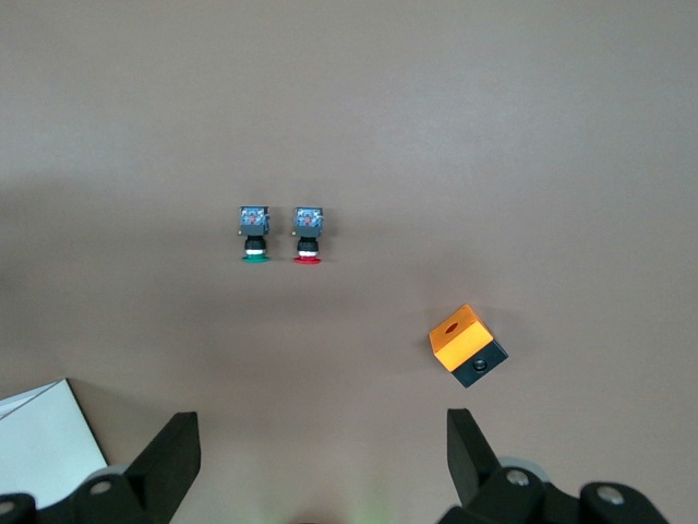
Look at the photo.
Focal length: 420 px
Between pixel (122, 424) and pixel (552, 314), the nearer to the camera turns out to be pixel (552, 314).
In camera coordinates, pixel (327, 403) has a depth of 26 inches.
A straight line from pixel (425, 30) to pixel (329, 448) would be 25 inches long.
